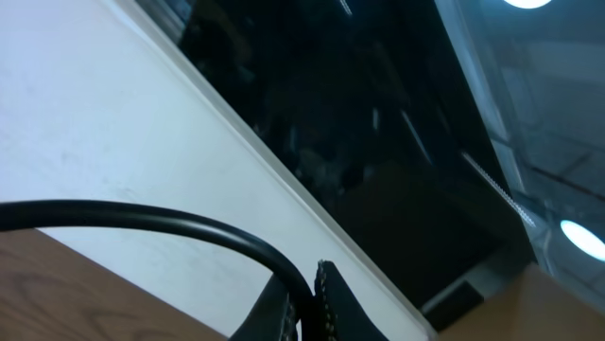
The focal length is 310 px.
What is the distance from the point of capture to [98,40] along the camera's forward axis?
0.439 metres

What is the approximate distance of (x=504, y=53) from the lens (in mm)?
1000

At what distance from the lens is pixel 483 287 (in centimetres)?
102.4

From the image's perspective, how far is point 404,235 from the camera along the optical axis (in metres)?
0.924

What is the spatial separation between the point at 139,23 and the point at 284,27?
0.883 feet

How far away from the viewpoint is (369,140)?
774 mm

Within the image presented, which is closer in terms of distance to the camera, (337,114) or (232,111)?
(232,111)

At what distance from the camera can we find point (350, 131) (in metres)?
0.747

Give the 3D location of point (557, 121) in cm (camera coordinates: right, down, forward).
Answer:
(93.8, -18.4, 112.9)

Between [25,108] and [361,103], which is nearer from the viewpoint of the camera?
[25,108]

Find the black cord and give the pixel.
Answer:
(170,224)

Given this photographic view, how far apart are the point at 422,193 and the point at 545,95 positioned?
626 millimetres

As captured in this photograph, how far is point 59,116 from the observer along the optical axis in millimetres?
460

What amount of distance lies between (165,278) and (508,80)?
122.9 centimetres

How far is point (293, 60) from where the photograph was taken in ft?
2.111

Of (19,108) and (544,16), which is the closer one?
(19,108)

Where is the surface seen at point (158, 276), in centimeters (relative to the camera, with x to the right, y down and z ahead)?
(-29.8, 21.2, 61.9)

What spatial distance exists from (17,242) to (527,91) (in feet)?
4.739
